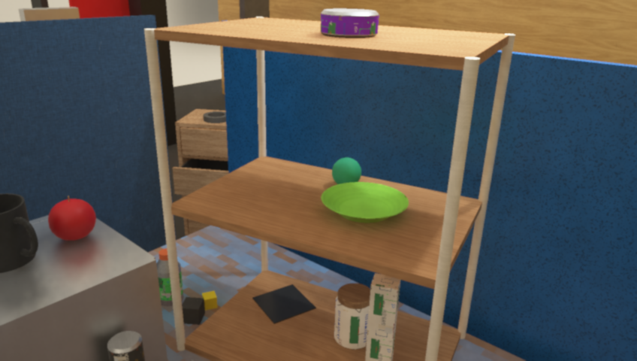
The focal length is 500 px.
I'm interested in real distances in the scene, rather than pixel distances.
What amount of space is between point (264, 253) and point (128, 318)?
41.7cm

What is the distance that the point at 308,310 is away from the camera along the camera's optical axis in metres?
1.09

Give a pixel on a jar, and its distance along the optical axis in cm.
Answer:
(352, 315), 94.4 cm

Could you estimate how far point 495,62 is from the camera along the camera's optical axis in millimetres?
902

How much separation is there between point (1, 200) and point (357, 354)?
69.3cm

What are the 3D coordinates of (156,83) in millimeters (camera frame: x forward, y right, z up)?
(788, -254, 152)

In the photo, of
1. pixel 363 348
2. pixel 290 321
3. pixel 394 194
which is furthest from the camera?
pixel 290 321

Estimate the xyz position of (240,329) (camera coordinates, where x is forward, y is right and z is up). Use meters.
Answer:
(1.026, -0.160, -0.304)

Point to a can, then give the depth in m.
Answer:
(349, 23), 0.702 m

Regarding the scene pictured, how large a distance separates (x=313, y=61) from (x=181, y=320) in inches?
24.93

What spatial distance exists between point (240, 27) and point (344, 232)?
0.37 meters

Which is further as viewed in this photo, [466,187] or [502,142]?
[466,187]

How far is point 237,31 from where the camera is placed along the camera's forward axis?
2.481 feet

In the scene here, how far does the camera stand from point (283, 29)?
0.80 m

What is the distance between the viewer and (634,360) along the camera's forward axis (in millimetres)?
892

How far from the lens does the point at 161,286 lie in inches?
43.21

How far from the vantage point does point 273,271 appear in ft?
4.03

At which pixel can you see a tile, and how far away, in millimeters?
(283, 303), 1107 millimeters

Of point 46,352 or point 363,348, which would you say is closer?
point 46,352

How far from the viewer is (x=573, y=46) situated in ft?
8.41

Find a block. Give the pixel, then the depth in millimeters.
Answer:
(209,300), 1101 millimeters
